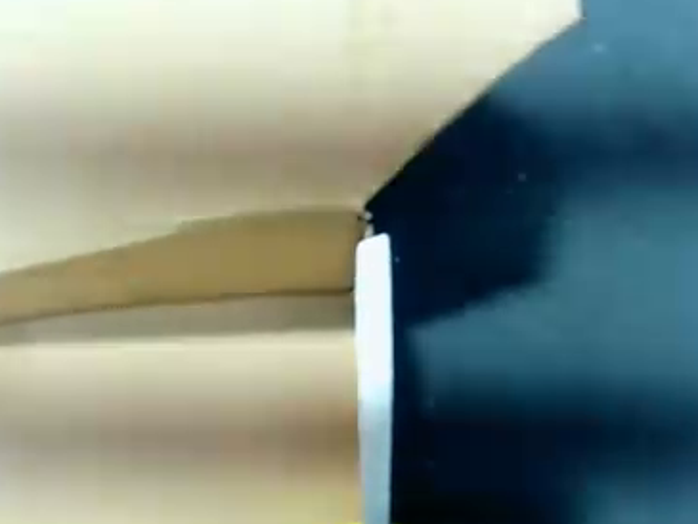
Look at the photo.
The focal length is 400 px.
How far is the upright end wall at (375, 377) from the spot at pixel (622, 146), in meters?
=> 0.125 m
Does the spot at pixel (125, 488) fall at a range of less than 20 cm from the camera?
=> yes
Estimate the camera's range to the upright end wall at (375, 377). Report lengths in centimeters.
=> 7.1 cm
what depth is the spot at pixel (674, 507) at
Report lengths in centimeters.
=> 8.1 cm
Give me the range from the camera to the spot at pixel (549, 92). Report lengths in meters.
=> 0.126 m
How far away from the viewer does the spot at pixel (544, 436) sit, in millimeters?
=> 94 mm
